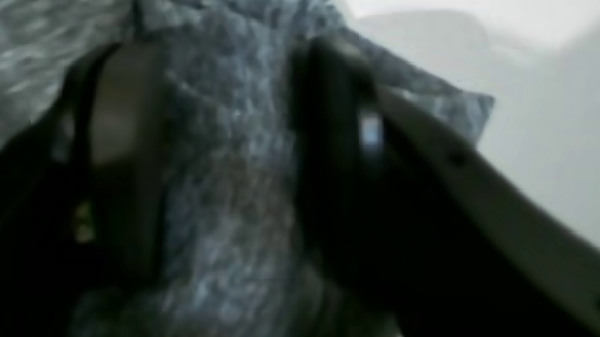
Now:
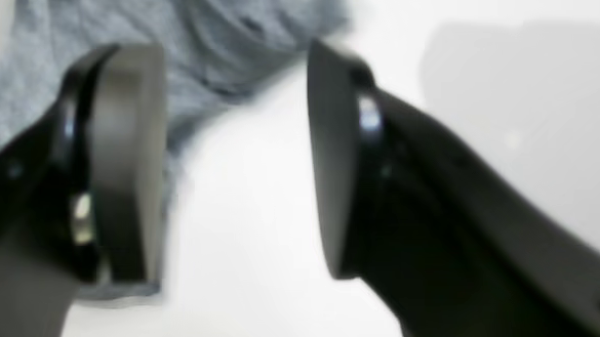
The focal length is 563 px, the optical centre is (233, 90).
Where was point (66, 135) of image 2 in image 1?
on the gripper
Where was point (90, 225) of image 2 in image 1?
on the gripper
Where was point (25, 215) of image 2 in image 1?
on the gripper
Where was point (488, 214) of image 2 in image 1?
on the gripper
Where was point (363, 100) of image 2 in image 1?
on the gripper
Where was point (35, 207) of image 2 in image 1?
on the gripper
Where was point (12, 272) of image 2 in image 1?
on the gripper
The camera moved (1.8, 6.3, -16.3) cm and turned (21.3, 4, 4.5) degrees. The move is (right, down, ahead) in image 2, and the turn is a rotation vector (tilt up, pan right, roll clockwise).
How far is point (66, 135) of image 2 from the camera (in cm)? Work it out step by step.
Same point in image 1: it moves with the camera, so can't triangulate
Estimated depth ≈ 8.5 cm
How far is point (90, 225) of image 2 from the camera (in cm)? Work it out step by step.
Same point in image 1: it moves with the camera, so can't triangulate
Estimated depth ≈ 8.6 cm
